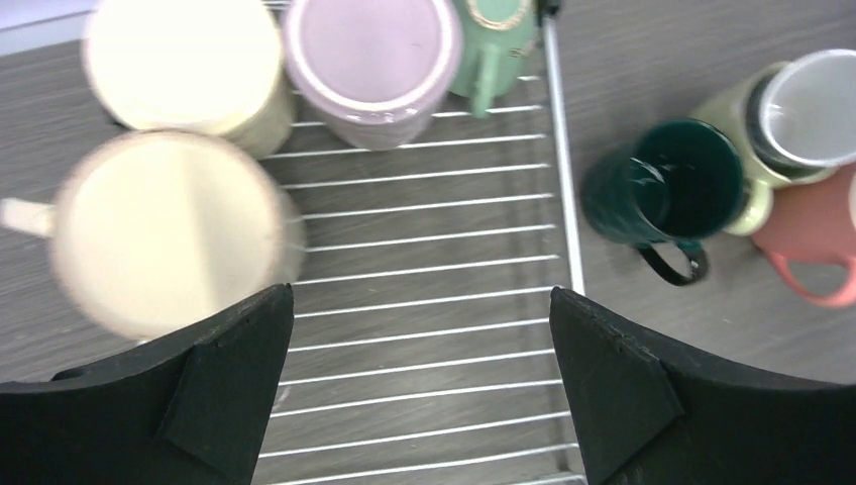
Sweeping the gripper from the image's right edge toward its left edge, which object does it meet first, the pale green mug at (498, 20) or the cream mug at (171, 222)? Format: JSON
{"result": "the pale green mug"}
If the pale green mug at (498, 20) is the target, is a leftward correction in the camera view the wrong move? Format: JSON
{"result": "yes"}
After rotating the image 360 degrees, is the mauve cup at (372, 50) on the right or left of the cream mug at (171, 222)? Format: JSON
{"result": "right"}
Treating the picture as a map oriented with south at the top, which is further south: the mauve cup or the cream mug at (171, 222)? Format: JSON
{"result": "the mauve cup"}
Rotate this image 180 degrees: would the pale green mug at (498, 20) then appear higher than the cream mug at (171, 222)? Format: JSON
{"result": "no"}
